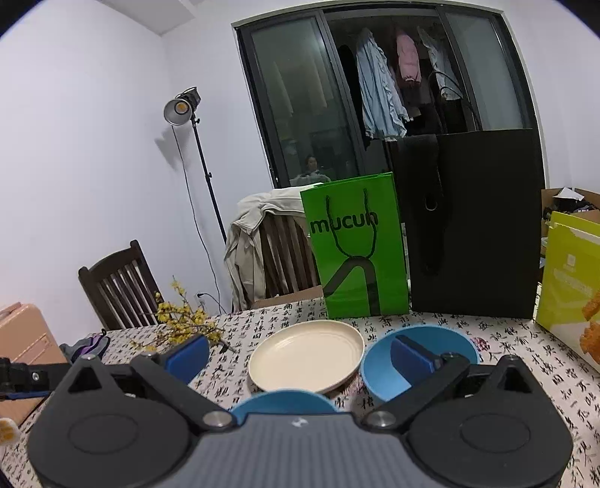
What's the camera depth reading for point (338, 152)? 191 cm
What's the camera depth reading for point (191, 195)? 173 cm
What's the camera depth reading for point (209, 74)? 158 cm
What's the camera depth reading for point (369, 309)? 56 cm
